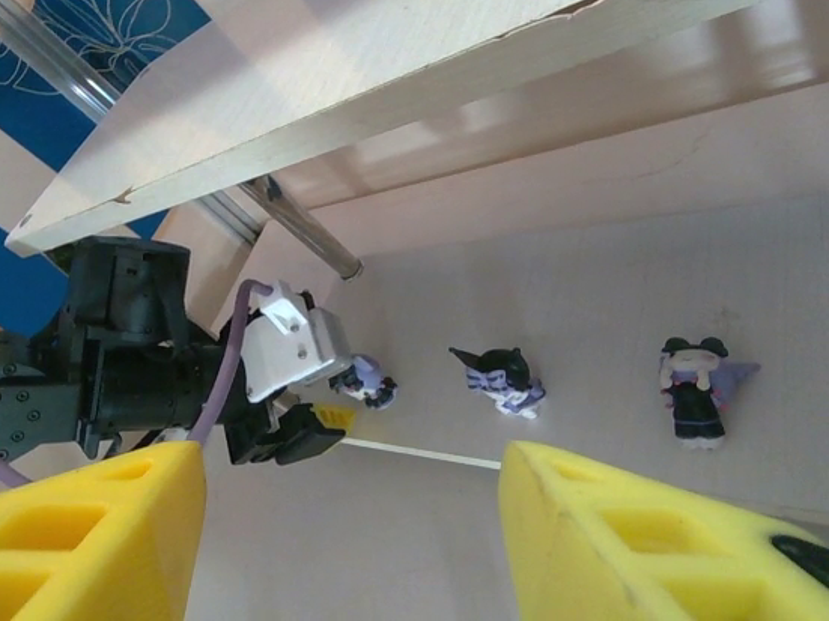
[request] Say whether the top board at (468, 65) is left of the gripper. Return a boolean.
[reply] False
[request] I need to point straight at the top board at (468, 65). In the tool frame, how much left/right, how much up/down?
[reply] 3.0cm to the right; 4.8cm up
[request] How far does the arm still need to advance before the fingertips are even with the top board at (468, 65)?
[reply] About 9.2cm
